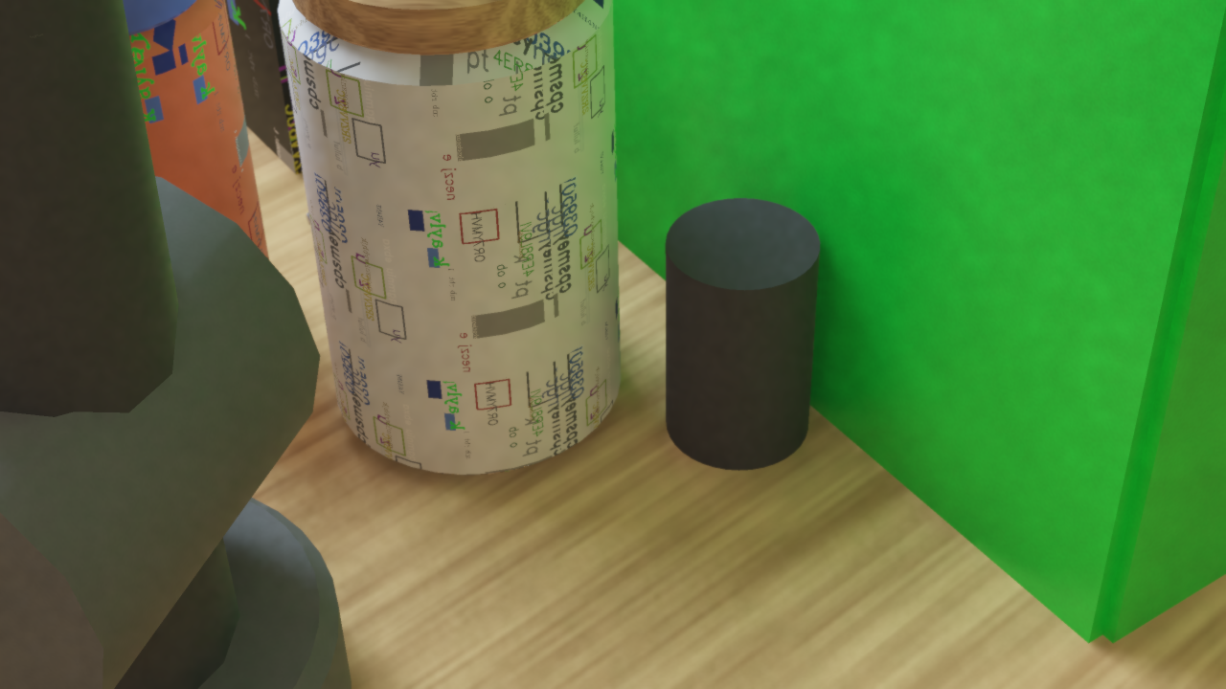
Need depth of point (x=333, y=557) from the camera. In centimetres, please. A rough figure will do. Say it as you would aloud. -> Forty-nine centimetres.
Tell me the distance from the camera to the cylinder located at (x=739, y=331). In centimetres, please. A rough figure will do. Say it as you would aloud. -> Forty-eight centimetres.
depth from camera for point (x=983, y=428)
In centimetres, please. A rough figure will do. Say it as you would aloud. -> Forty-seven centimetres.
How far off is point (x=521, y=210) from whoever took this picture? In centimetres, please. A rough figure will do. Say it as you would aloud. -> Forty-six centimetres.
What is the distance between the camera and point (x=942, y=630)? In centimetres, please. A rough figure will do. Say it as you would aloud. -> Forty-seven centimetres.
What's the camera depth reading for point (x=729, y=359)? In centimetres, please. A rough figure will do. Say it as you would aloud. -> Forty-nine centimetres.
